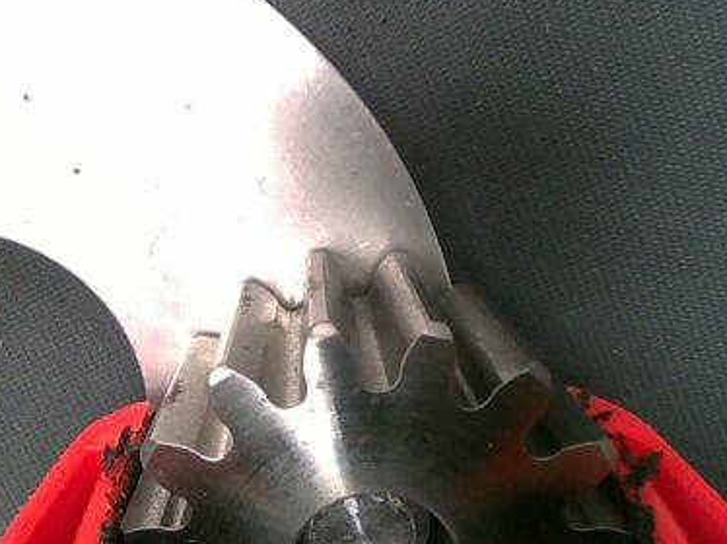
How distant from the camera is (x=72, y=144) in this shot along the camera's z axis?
0.091 m

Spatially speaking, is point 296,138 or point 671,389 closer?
point 296,138

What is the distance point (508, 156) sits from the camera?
0.103 meters

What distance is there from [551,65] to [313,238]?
0.039 meters

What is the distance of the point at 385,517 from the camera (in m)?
0.078

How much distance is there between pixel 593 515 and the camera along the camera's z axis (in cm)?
7.7

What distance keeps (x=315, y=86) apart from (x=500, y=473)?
49mm

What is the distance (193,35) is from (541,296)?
2.35 inches

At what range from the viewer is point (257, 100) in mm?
91

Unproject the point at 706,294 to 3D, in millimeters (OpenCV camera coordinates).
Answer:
(48, 3, 111)

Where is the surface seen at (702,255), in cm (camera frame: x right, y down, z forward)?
(4.7, -0.2, 10.9)

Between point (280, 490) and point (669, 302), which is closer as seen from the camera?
point (280, 490)

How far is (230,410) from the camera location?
0.229 ft

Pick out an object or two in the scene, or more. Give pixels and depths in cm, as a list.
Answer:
- larger gear [370, 502]: 7.7 cm

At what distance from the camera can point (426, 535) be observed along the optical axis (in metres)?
0.078

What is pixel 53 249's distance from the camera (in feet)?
0.312
